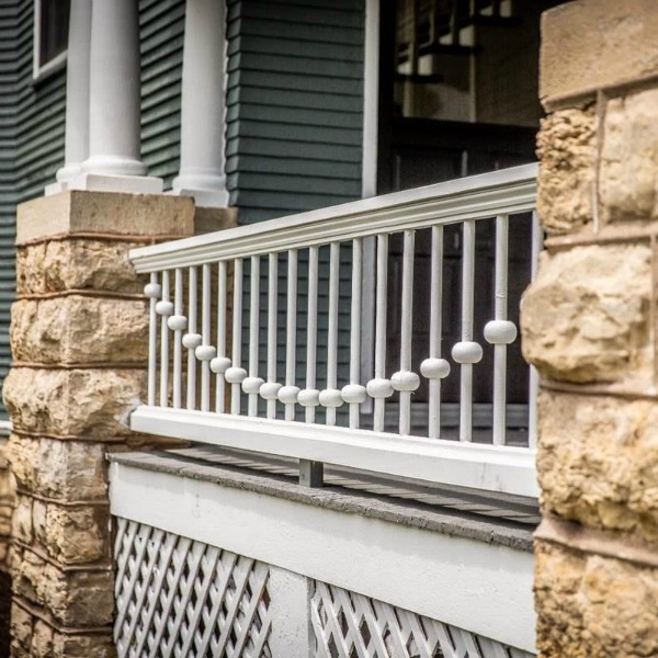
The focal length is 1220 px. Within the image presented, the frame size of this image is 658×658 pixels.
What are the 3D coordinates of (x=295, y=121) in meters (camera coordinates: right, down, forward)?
(-0.19, -1.15, 6.76)

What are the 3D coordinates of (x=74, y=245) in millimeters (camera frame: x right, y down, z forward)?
(-1207, -397, 5785)

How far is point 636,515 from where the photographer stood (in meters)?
2.38

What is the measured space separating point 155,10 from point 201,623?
381 cm

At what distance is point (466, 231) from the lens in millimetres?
3428

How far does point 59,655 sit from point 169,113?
10.4ft

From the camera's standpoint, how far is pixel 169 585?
5.33 meters

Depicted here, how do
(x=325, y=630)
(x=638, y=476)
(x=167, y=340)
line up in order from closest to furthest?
(x=638, y=476) → (x=325, y=630) → (x=167, y=340)

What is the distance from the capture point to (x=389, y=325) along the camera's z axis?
7070 millimetres

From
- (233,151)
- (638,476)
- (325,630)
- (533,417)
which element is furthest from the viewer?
(233,151)

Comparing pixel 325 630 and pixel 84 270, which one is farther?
pixel 84 270

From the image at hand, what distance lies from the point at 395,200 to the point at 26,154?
6.91 meters

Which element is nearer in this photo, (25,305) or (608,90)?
(608,90)

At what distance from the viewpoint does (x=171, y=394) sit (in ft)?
19.5

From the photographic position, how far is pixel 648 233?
2352 millimetres

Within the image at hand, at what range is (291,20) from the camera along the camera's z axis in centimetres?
673

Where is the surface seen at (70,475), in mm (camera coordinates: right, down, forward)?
(-1223, 693, 5789)

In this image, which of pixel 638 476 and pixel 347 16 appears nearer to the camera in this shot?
pixel 638 476

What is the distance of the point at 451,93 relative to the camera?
23.7ft

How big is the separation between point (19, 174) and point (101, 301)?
482 centimetres

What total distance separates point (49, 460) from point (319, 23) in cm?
282

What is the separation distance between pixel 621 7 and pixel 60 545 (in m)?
4.21

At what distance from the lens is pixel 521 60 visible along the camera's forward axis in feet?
24.1
